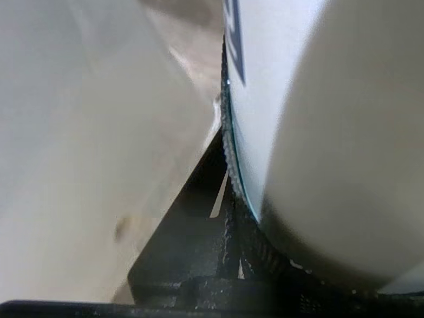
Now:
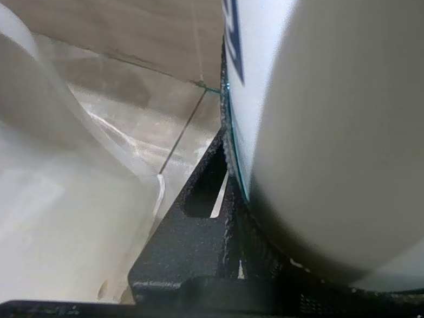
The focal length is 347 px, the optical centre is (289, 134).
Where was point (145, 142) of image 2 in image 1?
[200, 64]
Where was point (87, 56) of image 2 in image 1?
out of view
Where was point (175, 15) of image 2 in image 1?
out of view
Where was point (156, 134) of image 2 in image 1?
[213, 57]
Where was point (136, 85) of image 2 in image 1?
[196, 4]
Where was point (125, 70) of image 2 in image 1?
out of view
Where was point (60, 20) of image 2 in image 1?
out of view
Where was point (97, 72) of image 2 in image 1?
out of view
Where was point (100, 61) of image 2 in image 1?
out of view
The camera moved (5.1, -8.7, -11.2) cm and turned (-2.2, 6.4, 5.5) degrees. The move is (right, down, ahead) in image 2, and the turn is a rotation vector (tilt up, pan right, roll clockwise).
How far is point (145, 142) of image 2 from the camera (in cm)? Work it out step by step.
Same point in image 1: (200, 64)
Lens distortion: small
Corrected for the turn = (200, 64) rotated by (2.2, -6.4, -5.5) degrees = (149, 58)
Parallax in y = 58 - 142 = -84 px
Pixels from centre = 58 - 134 = -76 px
Depth = (focal length * move down - pixels from centre * move ahead) / parallax = (347 * (-8.7) - (-76) * (-11.2)) / (-84) = (-3018.9 - 851.2) / (-84) = -3870.1 / (-84) = 46.1 cm
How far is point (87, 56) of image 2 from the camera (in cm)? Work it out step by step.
Same point in image 1: out of view, so can't triangulate
Depth by eye ~ 51.4 cm
